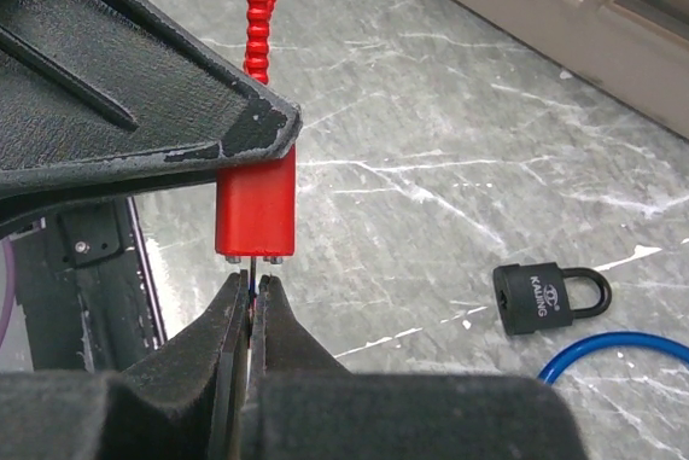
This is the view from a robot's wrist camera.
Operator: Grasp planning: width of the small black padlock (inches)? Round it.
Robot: Approximately 2 inches
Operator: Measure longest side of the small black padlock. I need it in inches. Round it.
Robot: Approximately 4 inches
